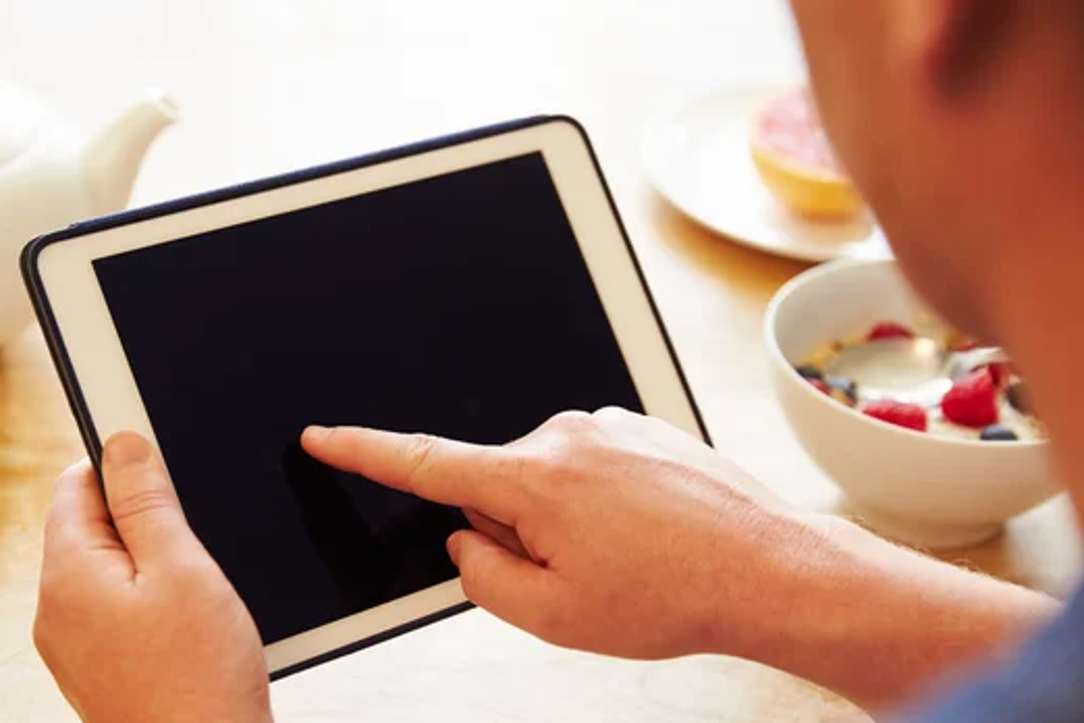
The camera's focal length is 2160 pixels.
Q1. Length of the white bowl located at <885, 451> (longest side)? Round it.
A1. I'd guess 15 cm.

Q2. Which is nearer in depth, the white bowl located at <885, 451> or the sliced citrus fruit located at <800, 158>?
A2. The white bowl is in front.

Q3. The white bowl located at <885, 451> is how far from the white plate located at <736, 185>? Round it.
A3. Best guess: 32 cm.

